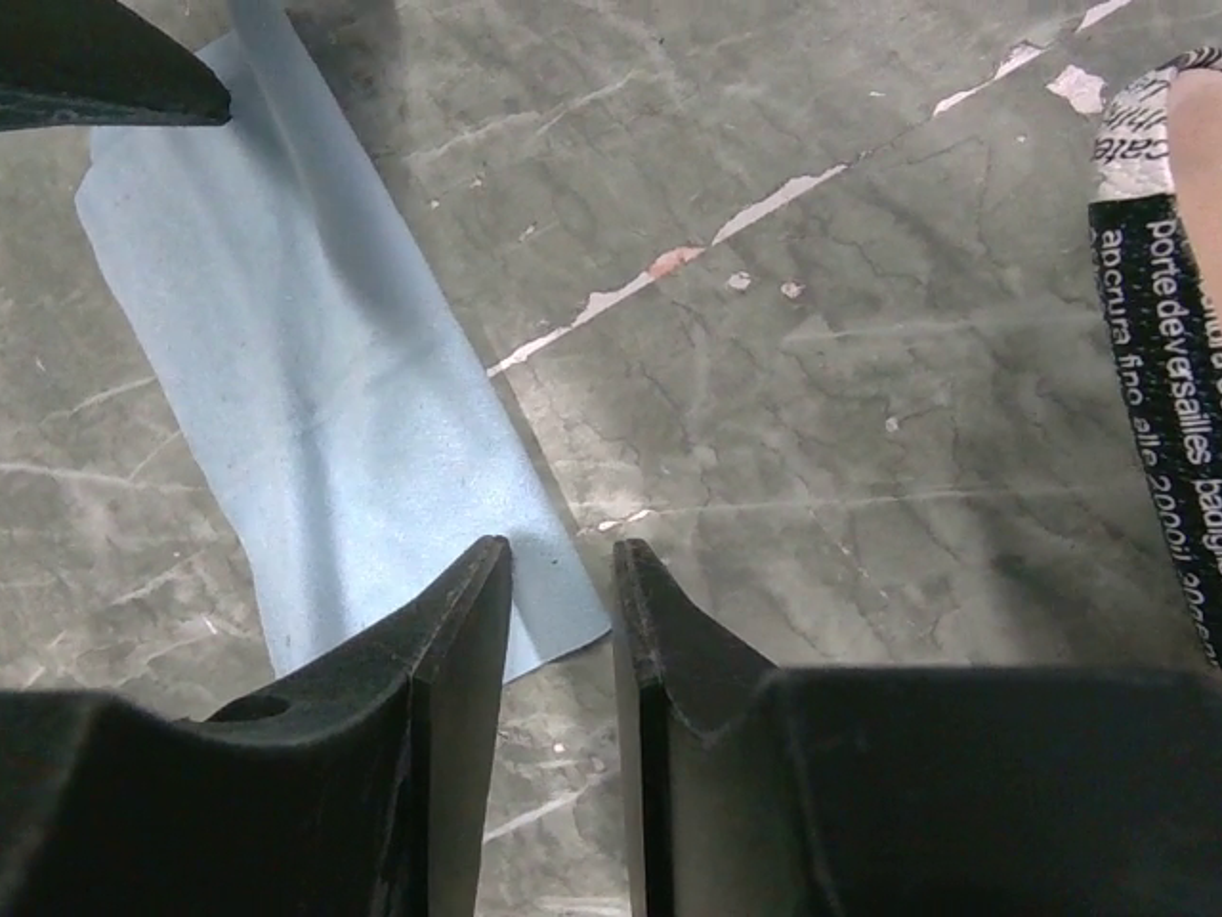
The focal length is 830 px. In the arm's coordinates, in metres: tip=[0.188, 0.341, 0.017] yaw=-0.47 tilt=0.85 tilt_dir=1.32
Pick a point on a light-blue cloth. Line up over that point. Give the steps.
Light-blue cloth: at (350, 438)
Going straight down, the gripper lands at: (573, 551)
Gap right in the picture ≈ -0.046 m
Gap up in the picture ≈ 0.022 m
Picture right, in the arm's axes = (cos(yaw), sin(yaw)) = (cos(-0.47), sin(-0.47)) = (0.892, -0.453)
Picture up, in the arm's axes = (-sin(yaw), cos(yaw)) = (0.453, 0.892)
Move = gap right * picture right + gap up * picture up = -0.046 * (0.892, -0.453) + 0.022 * (0.453, 0.892) = (-0.031, 0.040) m
Goal = tip + move = (0.188, 0.341) + (-0.031, 0.040) = (0.157, 0.381) m
Distance to move = sqrt((-0.031)^2 + 0.040^2) = 0.051 m
Lined up before the move (within 0.02 m)? 0.051 >= 0.02, so no
